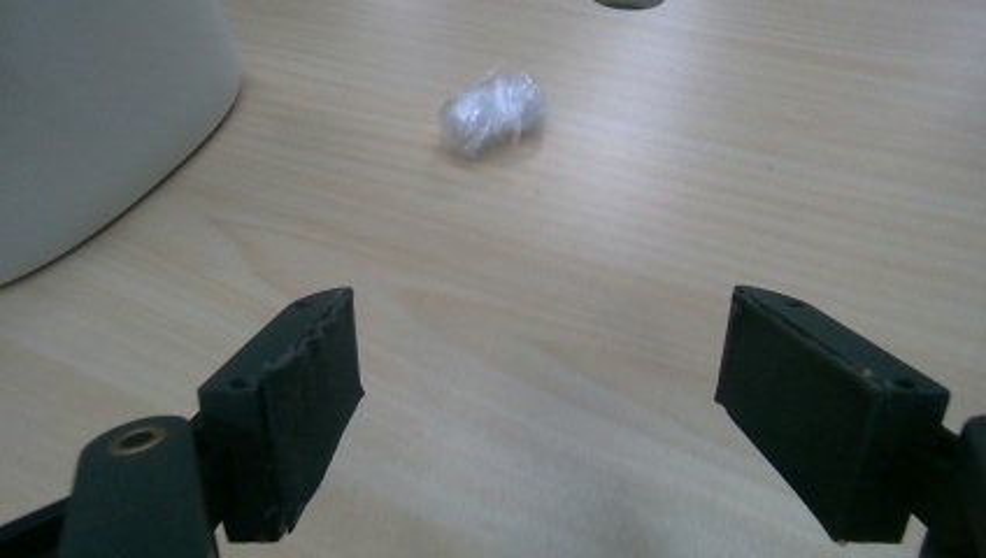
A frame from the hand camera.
[INFO] longest side of the ball located at <489, 112>: 52 mm.
[INFO] the ball located at <489, 112> width: 30 mm.
[INFO] lens-to-ball located at <489, 112> distance: 221 mm.
